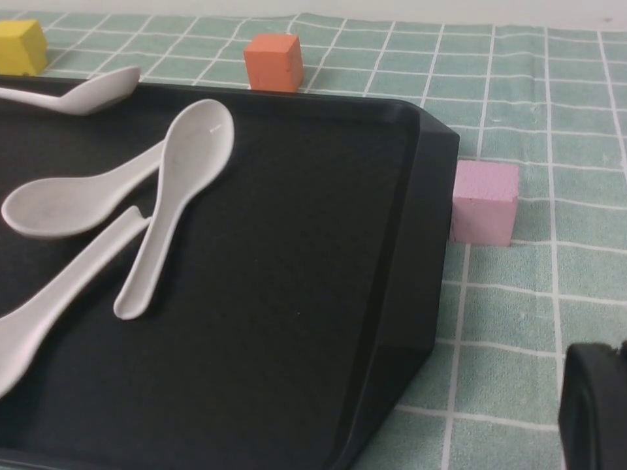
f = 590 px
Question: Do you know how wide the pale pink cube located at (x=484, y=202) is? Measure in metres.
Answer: ~0.034 metres

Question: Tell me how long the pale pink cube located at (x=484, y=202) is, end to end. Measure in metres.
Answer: ~0.048 metres

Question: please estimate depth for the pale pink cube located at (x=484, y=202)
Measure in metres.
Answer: ~0.318 metres

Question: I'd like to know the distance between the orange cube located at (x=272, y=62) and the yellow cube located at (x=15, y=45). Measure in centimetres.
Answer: ~22.0 centimetres

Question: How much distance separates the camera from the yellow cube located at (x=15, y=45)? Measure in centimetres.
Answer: ~48.4 centimetres

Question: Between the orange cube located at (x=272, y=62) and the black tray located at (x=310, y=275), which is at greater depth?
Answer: the orange cube

